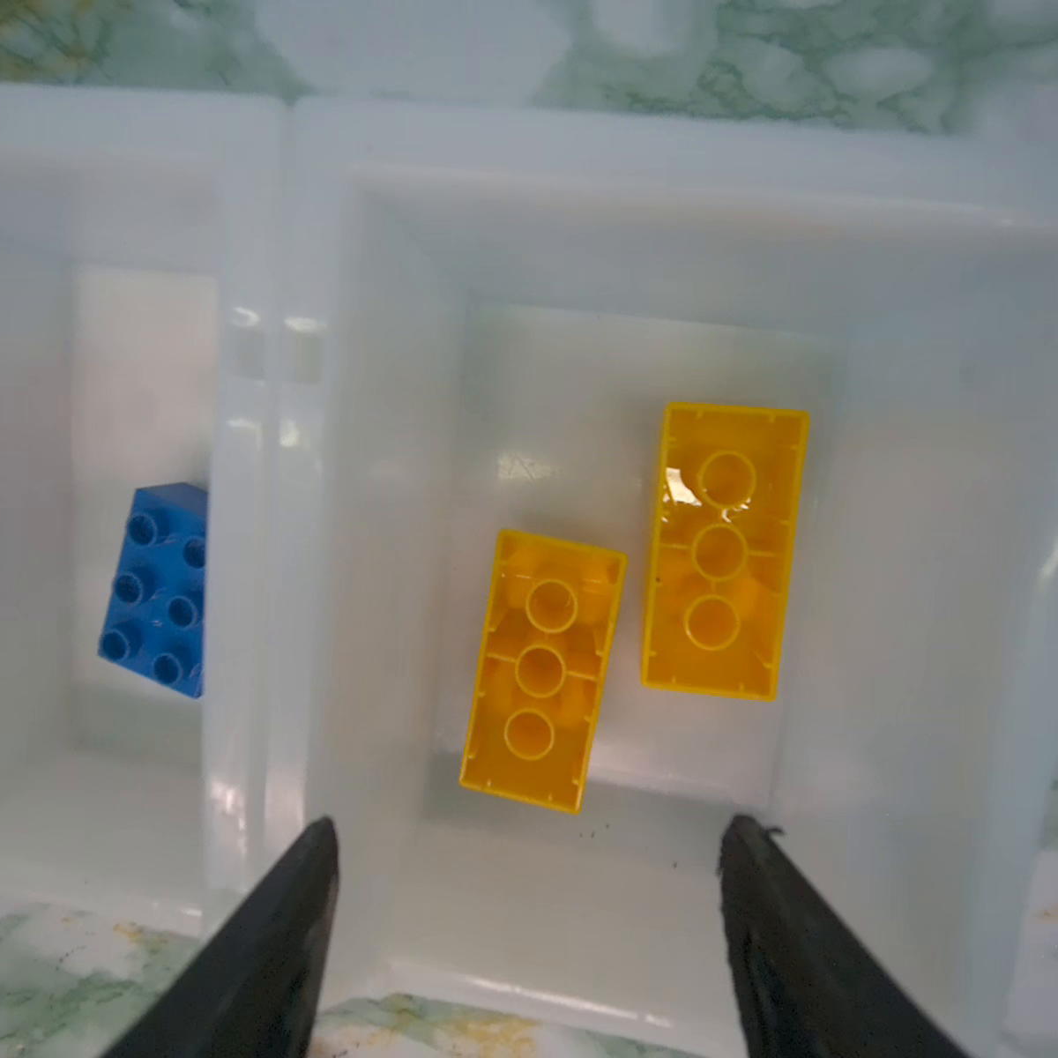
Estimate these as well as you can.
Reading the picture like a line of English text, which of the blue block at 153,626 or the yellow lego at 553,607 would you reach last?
The yellow lego
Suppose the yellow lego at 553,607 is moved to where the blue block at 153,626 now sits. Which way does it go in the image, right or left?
Left
